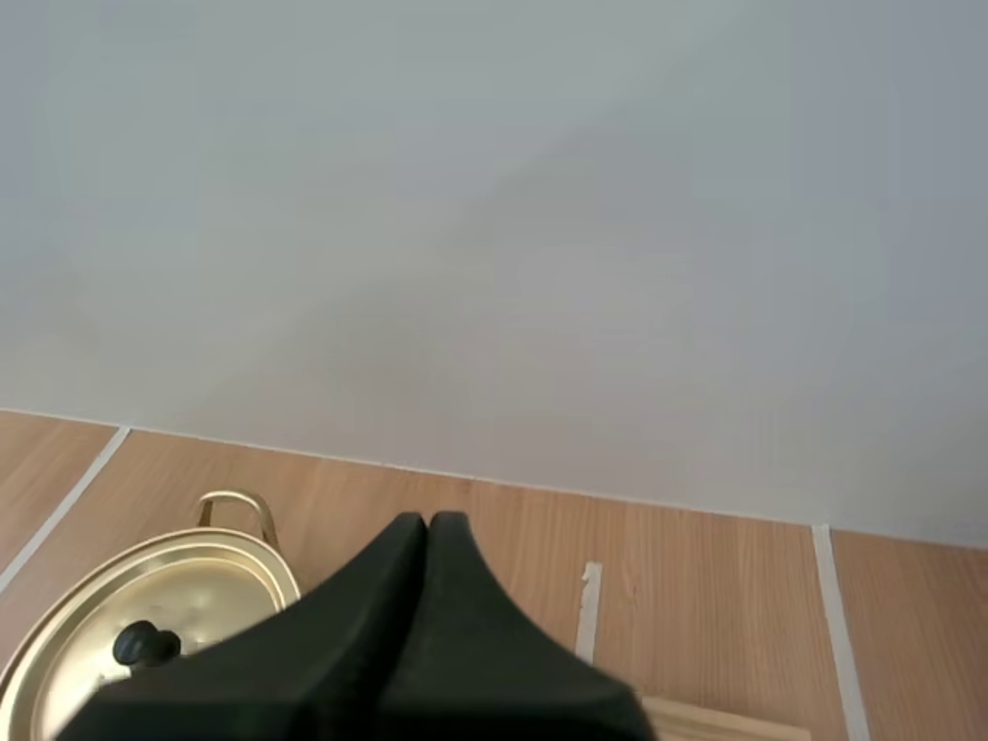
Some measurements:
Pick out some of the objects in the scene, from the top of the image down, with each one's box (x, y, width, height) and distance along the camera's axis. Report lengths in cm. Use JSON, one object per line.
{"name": "light wooden board", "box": [0, 412, 116, 159], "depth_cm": 54.8}
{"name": "light wooden board", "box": [0, 432, 844, 309], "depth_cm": 41.1}
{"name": "gold pot with lid", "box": [0, 491, 299, 250], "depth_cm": 36.8}
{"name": "light wooden board", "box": [832, 531, 156, 210], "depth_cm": 39.9}

